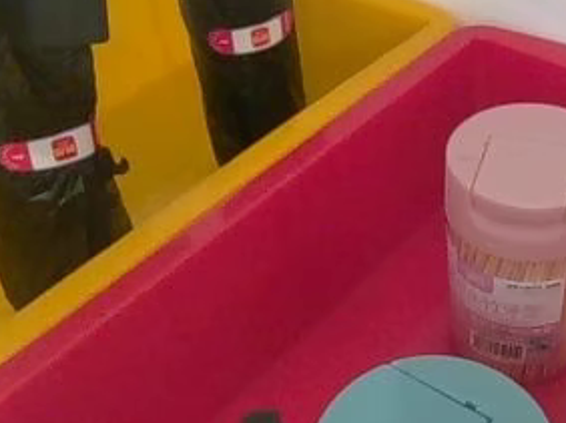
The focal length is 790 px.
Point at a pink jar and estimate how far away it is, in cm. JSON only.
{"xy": [530, 167], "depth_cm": 22.1}
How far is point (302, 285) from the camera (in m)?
0.27
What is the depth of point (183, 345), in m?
0.23
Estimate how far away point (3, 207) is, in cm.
25.1
